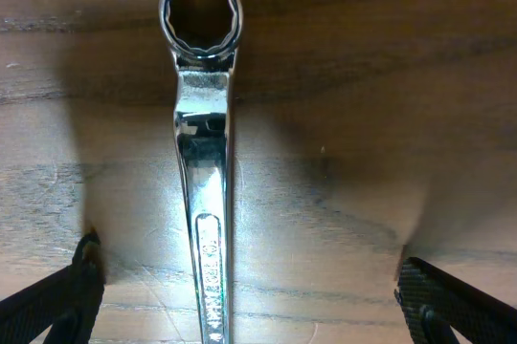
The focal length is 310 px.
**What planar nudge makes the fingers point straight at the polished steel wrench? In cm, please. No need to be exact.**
1 cm left, then 6 cm up

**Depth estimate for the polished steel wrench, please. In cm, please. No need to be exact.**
6 cm

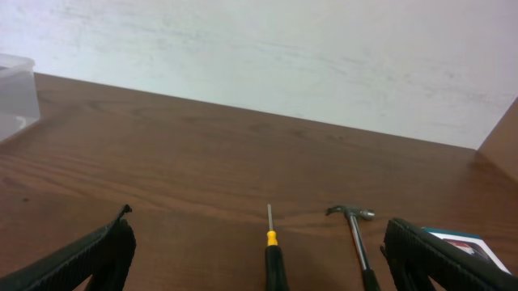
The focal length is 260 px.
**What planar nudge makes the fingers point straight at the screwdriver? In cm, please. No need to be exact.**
2 cm right, then 14 cm down

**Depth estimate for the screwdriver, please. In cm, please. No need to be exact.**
25 cm

